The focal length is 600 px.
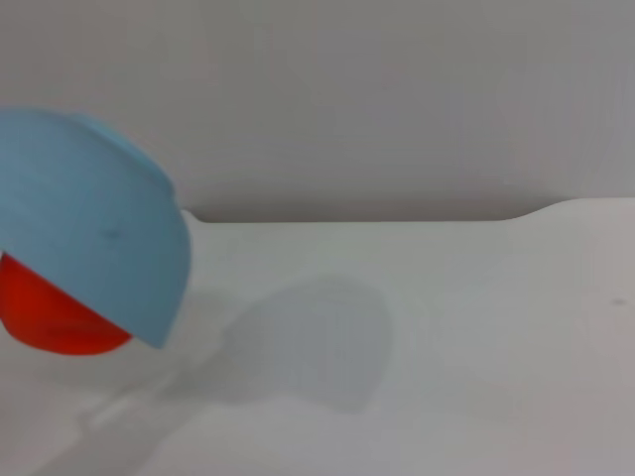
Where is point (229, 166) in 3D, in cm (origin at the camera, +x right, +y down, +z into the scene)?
(-9.4, -7.3, 59.9)

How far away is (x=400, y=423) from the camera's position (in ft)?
1.288

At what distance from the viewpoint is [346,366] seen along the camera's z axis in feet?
1.442

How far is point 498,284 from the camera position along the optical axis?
462 mm

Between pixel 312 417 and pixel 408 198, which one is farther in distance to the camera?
pixel 408 198

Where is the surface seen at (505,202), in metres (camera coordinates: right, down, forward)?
(0.164, -0.033, 0.547)

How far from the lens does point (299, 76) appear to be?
50.0cm

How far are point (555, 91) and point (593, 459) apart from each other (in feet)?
0.867

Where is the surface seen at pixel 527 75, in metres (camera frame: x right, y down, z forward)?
(0.152, -0.123, 0.455)

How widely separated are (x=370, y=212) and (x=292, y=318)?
0.155 metres

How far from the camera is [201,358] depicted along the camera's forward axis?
488 millimetres

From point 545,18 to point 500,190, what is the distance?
16.1cm

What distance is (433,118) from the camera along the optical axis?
1.640 feet

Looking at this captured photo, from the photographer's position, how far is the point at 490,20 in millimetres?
429

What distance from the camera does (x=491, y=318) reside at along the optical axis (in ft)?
1.440

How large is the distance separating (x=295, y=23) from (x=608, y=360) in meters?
0.327

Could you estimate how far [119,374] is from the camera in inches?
19.71

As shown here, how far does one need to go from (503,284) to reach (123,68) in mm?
376

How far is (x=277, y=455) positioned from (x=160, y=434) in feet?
0.320
